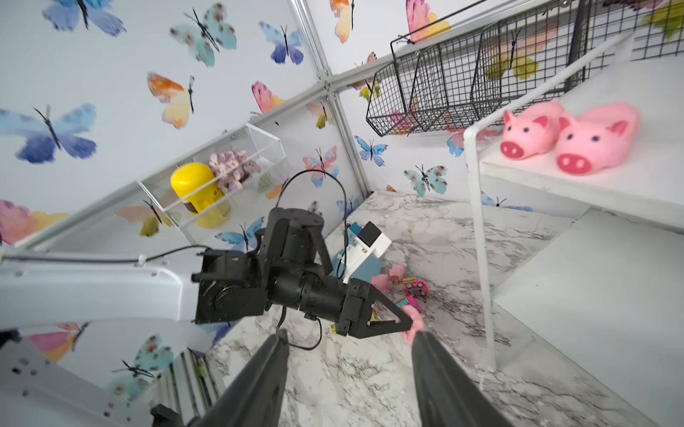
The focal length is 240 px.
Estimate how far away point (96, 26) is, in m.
0.467
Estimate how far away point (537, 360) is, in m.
0.354
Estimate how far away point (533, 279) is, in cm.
28.2
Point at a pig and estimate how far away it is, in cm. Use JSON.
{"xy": [597, 137], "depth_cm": 13.2}
